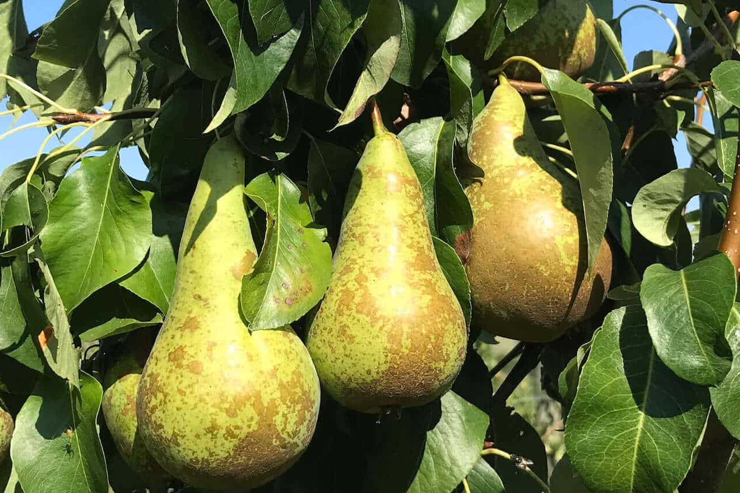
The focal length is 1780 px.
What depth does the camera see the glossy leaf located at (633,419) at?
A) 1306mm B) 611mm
B
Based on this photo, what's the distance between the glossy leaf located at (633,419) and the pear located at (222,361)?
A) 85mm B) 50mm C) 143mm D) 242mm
C
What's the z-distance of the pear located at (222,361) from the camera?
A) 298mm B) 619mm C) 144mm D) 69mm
B
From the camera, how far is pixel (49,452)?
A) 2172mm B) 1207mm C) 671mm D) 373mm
C
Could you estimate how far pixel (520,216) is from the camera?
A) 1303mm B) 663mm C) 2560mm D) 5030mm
B
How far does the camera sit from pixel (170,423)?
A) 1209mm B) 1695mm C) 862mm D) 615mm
D
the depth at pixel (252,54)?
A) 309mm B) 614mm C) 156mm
B
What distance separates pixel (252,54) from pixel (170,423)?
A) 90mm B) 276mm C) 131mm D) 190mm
C
